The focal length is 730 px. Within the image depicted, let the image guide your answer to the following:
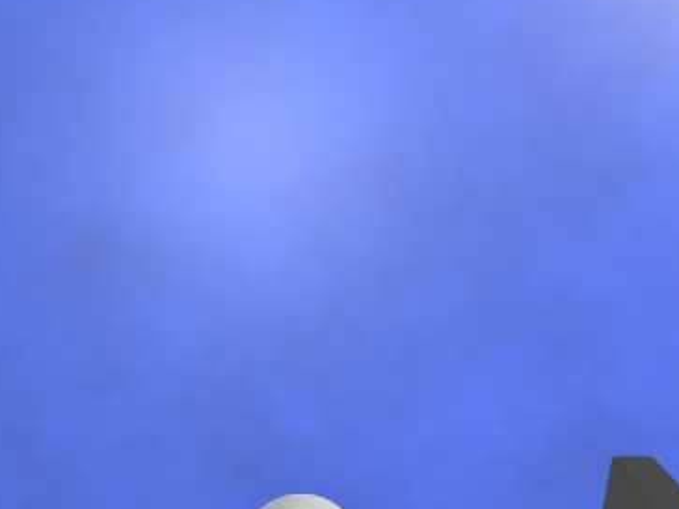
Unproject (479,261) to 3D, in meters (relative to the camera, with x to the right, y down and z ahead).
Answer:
(0.050, 0.002, 0.271)

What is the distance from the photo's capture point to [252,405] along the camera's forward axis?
0.280 m

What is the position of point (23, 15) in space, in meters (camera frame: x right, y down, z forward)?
(-0.101, -0.077, 0.220)

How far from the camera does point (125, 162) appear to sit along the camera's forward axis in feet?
0.791

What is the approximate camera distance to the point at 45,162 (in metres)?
0.237

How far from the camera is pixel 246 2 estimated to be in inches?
9.01

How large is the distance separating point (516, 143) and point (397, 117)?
0.140ft

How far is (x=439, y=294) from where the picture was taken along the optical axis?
27.3 centimetres

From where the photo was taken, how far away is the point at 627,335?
289 mm

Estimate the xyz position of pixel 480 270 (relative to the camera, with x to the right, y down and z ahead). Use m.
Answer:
(0.051, 0.005, 0.272)

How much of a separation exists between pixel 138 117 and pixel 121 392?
0.105 meters

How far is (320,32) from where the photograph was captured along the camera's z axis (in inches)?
9.26

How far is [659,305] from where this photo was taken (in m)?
0.286

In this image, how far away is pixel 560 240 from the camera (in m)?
0.272
